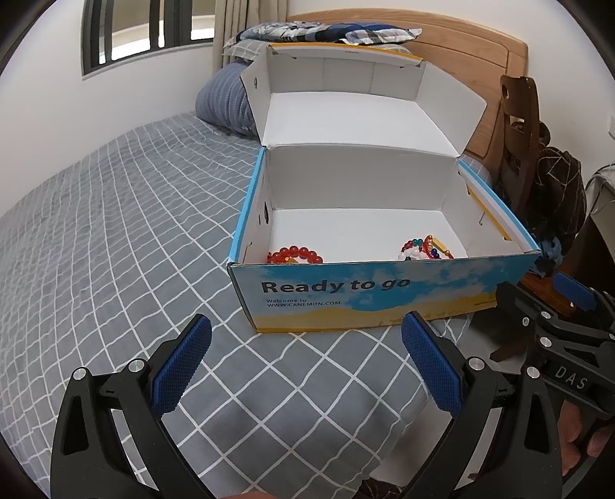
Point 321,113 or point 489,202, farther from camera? point 321,113
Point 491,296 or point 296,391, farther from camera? point 491,296
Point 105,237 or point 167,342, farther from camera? point 105,237
